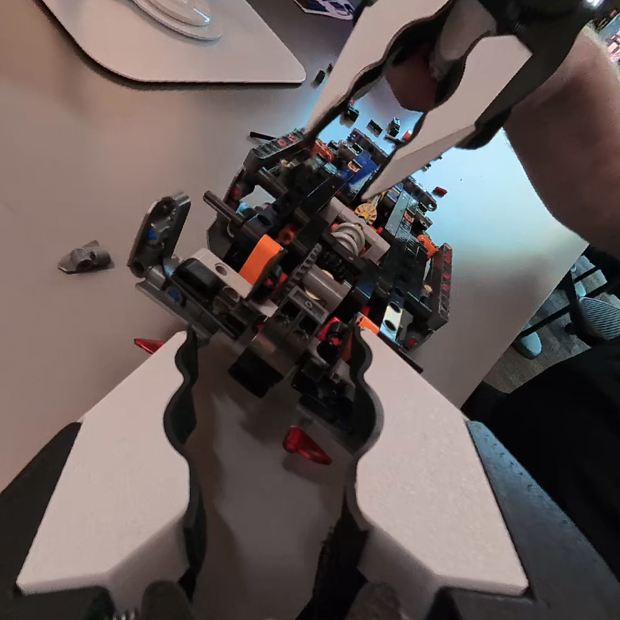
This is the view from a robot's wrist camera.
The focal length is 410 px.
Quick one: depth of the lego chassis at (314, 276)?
The lego chassis at (314, 276) sits about 15.7cm away.
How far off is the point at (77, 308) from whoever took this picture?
The camera is 17.4cm from the point at (77, 308).
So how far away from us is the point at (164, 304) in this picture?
Approximately 14.5cm.
